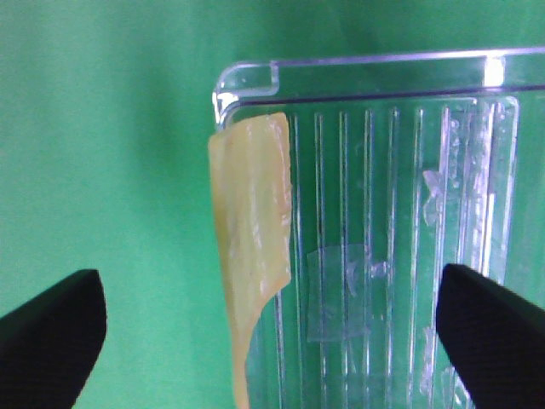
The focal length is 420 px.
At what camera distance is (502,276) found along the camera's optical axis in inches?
8.10

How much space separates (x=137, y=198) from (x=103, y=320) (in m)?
0.084

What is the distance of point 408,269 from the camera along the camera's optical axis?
20.4 cm

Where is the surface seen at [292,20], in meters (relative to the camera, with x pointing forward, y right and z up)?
(0.177, 0.009, 0.070)

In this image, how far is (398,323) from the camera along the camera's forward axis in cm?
21.1

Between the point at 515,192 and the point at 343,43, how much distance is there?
10.5 cm

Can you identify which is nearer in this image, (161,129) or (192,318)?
(161,129)

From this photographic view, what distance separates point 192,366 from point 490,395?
157mm

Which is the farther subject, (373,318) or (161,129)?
(373,318)

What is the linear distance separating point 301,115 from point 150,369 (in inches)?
5.89

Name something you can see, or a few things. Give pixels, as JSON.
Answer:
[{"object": "cheese", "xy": [252, 247]}]

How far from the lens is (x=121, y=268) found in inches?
8.02

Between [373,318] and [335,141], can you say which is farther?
[373,318]

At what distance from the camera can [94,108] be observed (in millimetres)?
185

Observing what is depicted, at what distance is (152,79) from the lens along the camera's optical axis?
0.598ft

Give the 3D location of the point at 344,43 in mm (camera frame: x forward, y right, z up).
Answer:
(180, 31, 60)

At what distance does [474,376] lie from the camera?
0.104m

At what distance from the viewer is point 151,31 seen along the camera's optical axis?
17.8 cm
